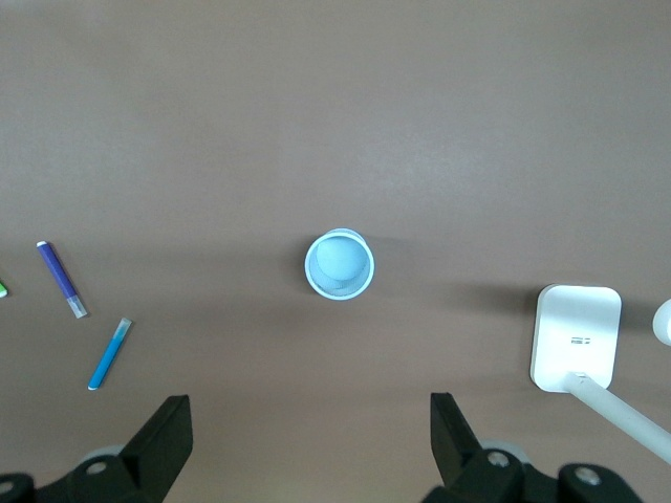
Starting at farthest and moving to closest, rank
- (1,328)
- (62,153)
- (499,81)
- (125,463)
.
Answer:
1. (1,328)
2. (62,153)
3. (499,81)
4. (125,463)

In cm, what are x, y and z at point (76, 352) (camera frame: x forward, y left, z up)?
(65.7, 42.8, -16.3)

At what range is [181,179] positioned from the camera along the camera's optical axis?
0.615 m

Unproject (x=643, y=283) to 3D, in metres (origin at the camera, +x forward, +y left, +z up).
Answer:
(0.608, -0.462, -0.046)

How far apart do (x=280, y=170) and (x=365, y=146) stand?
13.1cm

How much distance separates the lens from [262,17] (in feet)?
1.901

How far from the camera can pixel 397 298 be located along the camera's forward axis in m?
0.625

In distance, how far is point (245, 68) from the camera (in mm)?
590

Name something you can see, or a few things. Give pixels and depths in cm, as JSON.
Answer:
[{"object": "blue cup", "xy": [310, 264], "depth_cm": 55.9}, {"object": "blue marker", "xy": [110, 353], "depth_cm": 64.2}]

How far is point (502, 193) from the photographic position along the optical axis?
59.9 centimetres

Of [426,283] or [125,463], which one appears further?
[426,283]

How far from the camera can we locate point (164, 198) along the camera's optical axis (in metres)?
0.619

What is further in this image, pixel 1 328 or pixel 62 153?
pixel 1 328

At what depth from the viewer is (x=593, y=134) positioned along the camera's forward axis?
583 mm

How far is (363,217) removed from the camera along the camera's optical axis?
0.612 metres

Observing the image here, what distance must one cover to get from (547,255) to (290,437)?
49.7 centimetres

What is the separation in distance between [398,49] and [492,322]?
0.428 meters

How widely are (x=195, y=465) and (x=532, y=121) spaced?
0.762m
